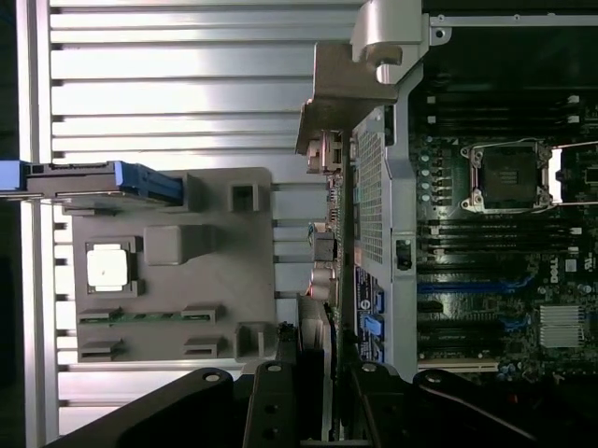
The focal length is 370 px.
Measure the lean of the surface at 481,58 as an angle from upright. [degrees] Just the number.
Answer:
6
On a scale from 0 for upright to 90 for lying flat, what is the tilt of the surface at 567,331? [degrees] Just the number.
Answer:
86
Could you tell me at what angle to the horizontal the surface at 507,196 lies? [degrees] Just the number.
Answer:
1
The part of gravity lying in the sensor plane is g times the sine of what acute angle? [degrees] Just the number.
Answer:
0
